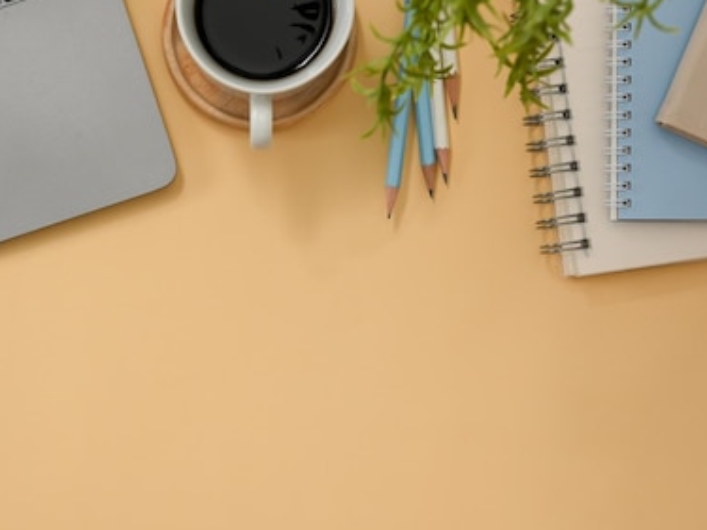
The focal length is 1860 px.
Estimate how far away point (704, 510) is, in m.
0.942
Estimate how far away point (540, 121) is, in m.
0.914
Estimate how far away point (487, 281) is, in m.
0.928
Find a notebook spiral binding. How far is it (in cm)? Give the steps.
Pixel: (555, 161)
Endpoints: (557, 42), (562, 251)
Size in pixels = √((562 - 557)² + (251 - 42)²) = 209 px
True size ≈ 10.3 cm
Distance = focal length × true size / size in pixels = 1860 × 10.3 / 209 = 91.7 cm
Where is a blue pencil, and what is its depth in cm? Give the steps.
Pixel: (396, 149)
Endpoints: (389, 217), (406, 93)
Size in pixels = √((406 - 389)² + (217 - 93)²) = 125 px
True size ≈ 6.1 cm
Distance = focal length × true size / size in pixels = 1860 × 6.1 / 125 = 90.8 cm
